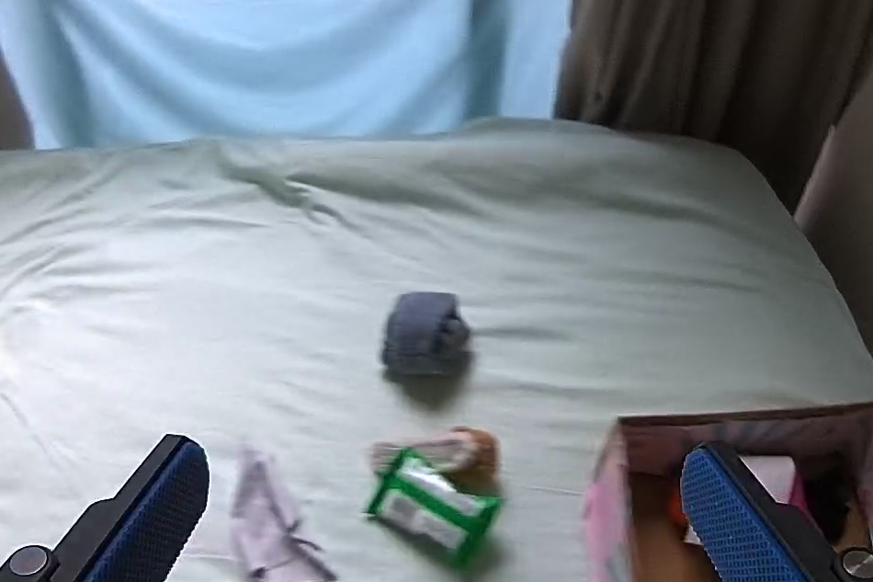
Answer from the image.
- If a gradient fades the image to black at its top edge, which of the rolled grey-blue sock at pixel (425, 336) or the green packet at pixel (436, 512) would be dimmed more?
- the rolled grey-blue sock
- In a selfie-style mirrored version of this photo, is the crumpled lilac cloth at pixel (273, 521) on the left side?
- no
